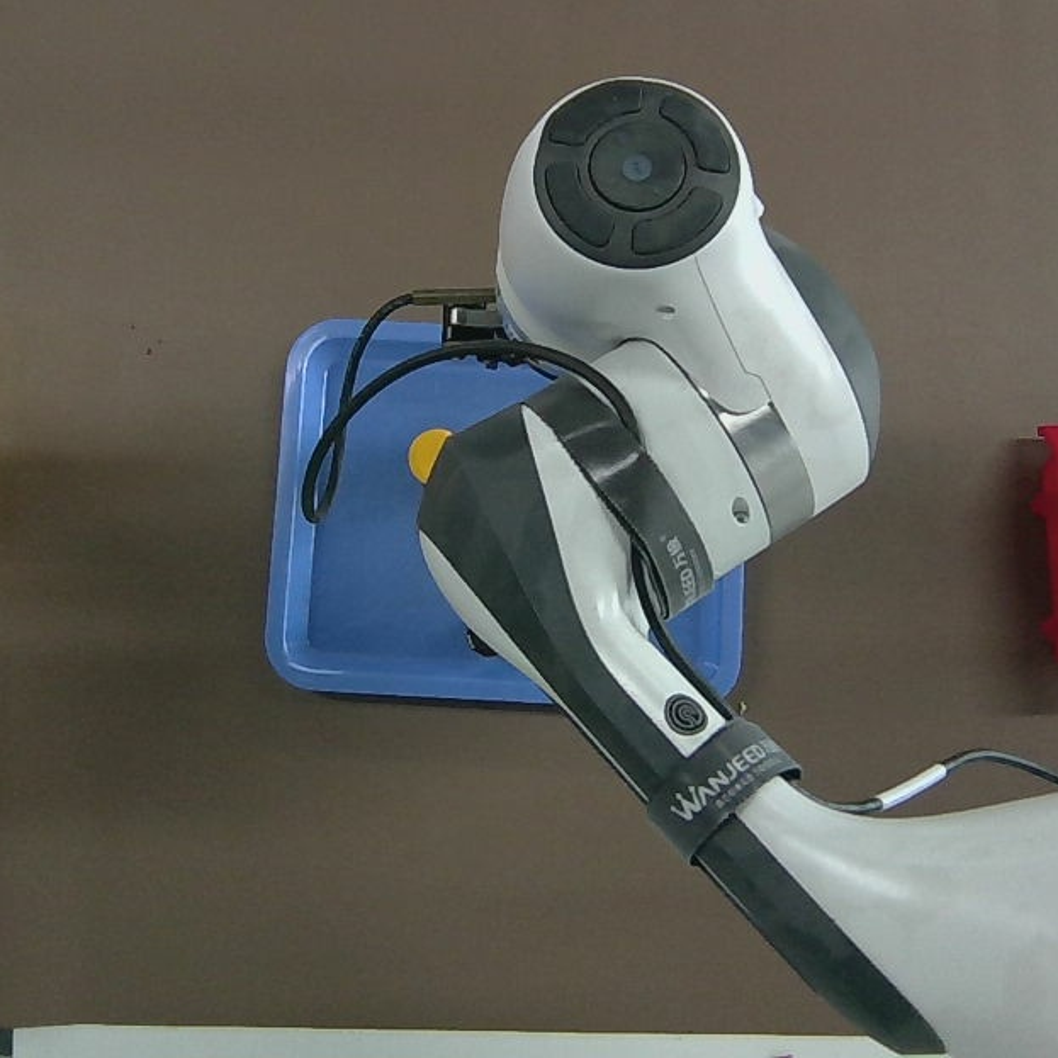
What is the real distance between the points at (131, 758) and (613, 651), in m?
0.565
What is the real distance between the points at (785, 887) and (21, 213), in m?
0.762
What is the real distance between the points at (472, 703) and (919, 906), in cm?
51.8
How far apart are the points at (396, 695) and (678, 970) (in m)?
0.276
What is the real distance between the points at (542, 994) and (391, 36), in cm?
71.0
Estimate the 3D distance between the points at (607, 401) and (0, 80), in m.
0.688
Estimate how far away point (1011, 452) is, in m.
0.852
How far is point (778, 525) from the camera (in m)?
0.430
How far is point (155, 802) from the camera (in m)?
0.829
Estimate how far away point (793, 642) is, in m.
0.842
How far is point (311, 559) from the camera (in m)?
0.837
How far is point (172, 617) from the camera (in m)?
0.845
